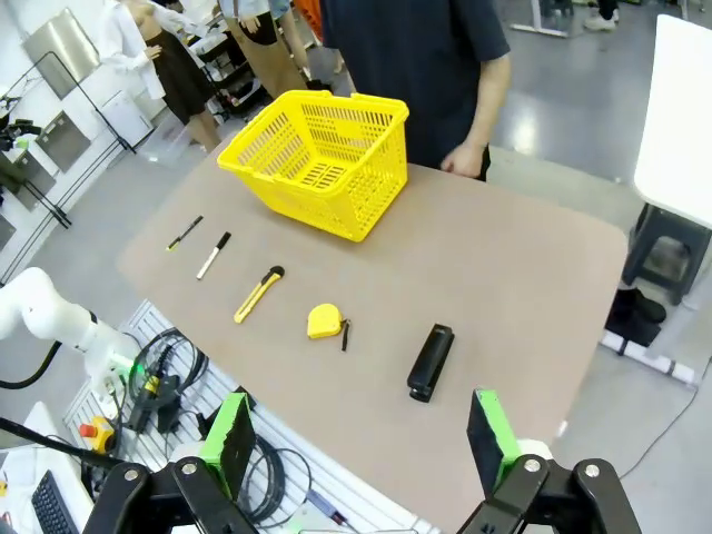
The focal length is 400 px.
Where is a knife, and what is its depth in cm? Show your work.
Position in the image: (258, 294)
Endpoints: (235, 319), (281, 267)
Apparent size = √((281 − 235)² + (319 − 267)²) = 69 px
Real size ≈ 14.4 cm
Distance from the camera = focal length × real size / apparent size = 400 × 14.4 / 69 = 83.5 cm
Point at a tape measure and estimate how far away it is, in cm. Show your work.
Position in the image: (326, 322)
Endpoints: (308, 316), (347, 331)
Apparent size = √((347 − 308)² + (331 − 316)²) = 42 px
Real size ≈ 7.5 cm
Distance from the camera = focal length × real size / apparent size = 400 × 7.5 / 42 = 71.4 cm
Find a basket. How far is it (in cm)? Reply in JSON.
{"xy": [373, 195], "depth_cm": 74.3}
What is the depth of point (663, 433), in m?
1.08
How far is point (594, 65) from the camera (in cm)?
230.9
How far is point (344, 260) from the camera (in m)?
0.79
